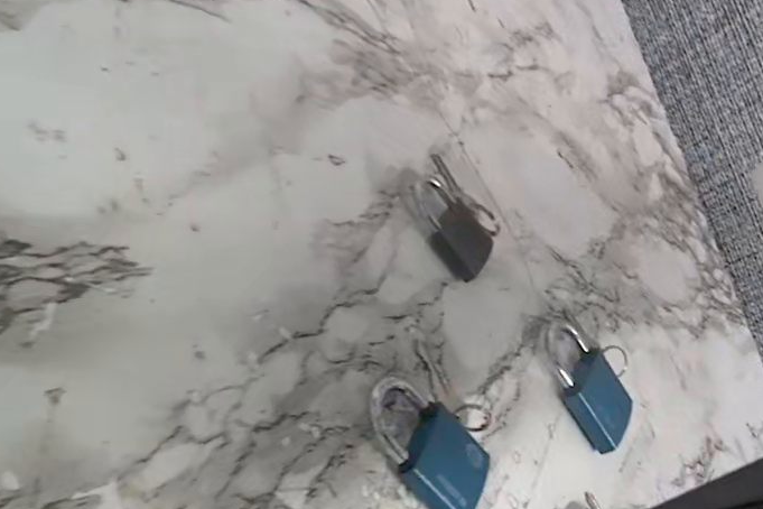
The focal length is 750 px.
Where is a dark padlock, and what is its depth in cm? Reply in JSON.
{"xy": [456, 223], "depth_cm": 37.3}
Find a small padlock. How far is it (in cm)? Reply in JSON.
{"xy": [442, 461], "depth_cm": 30.3}
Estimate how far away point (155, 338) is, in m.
0.241
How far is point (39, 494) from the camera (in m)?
0.201
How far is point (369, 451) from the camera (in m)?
0.295
